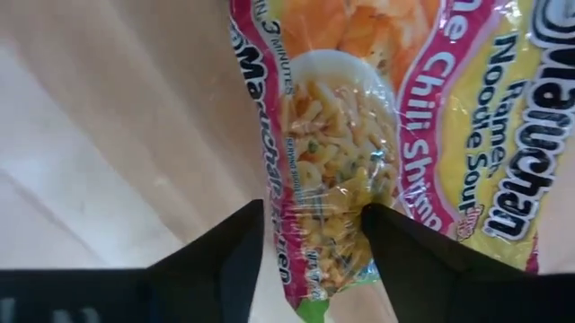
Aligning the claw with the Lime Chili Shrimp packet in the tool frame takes 2.7 centimetres to the right and 4.5 centimetres up.
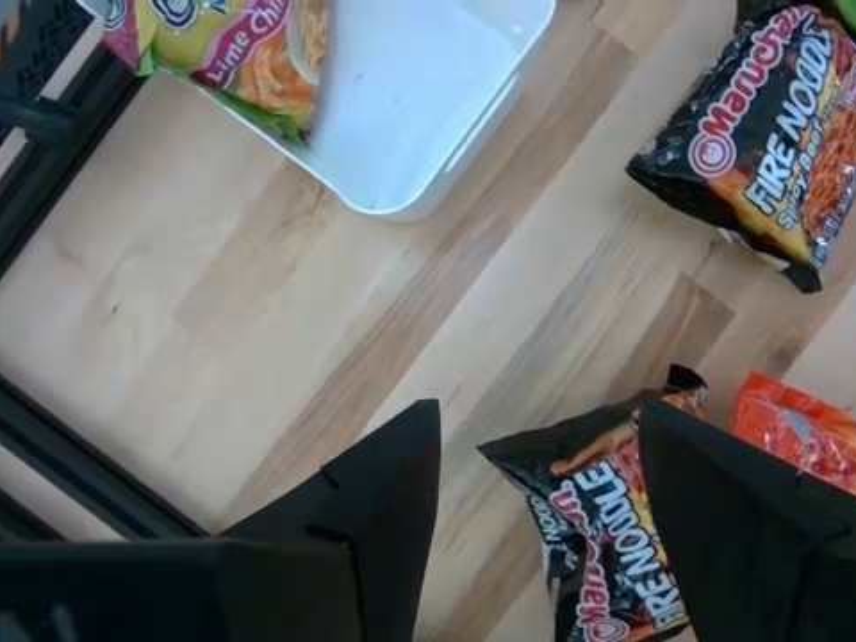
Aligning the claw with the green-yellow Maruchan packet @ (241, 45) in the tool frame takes 12.5 centimetres to the left and 8.8 centimetres up.
